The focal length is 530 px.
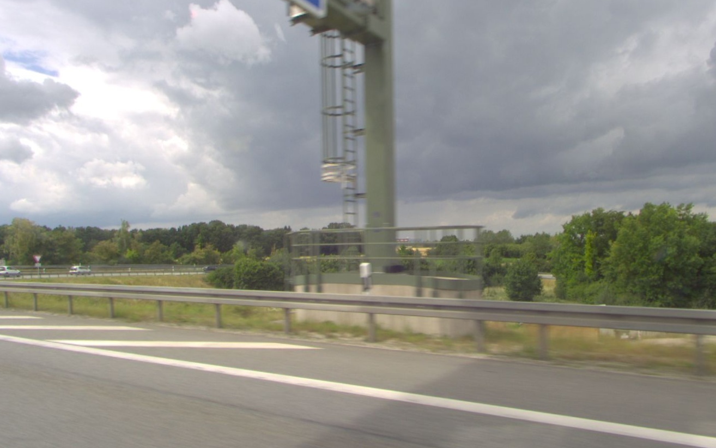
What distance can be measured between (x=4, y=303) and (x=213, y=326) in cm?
1055

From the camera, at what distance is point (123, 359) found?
7739mm

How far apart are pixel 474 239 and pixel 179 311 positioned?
9.21m

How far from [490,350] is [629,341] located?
3.21 m

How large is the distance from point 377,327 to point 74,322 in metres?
6.88

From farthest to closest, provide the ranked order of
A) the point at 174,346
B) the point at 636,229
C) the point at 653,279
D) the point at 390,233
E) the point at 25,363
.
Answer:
the point at 636,229
the point at 653,279
the point at 390,233
the point at 174,346
the point at 25,363

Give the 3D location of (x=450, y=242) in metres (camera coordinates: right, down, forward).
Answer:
(2.07, 0.39, 11.93)

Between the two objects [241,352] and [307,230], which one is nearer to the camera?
[241,352]

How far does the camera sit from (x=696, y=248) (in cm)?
7290

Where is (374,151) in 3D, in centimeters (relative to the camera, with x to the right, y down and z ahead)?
(36, -154, 1201)

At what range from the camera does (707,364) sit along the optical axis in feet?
26.3

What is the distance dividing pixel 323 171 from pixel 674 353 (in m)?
8.06

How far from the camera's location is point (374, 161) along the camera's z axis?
474 inches

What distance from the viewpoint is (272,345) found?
8.98m

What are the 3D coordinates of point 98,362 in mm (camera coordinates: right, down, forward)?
(-3687, 1889, 7593)

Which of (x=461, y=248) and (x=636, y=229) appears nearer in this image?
(x=461, y=248)

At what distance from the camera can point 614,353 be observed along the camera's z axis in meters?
9.16

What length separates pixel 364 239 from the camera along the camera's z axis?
1146 cm

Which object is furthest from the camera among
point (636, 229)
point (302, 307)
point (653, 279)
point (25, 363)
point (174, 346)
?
point (636, 229)

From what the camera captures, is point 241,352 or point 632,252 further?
point 632,252

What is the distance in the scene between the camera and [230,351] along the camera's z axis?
8428 millimetres

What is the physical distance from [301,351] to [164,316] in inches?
256

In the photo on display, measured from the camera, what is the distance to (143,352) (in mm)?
8393
